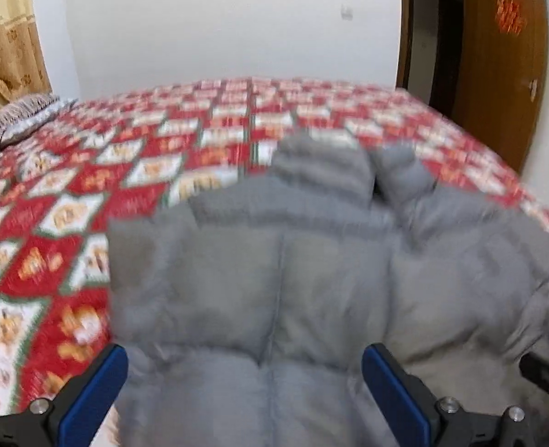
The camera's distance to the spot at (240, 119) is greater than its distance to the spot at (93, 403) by 19 inches.
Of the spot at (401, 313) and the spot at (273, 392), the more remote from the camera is the spot at (401, 313).
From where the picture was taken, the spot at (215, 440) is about 3 inches away.
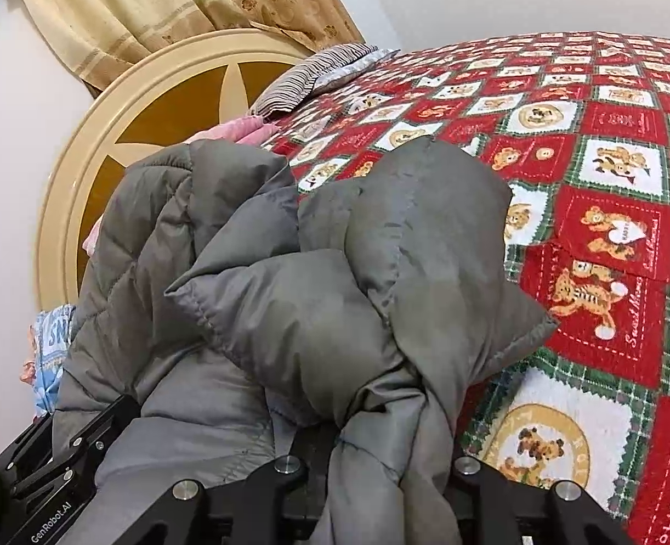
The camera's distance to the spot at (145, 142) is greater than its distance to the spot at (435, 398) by 38 inches.
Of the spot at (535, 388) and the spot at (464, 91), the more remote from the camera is the spot at (464, 91).
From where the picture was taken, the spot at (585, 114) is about 10 inches away.
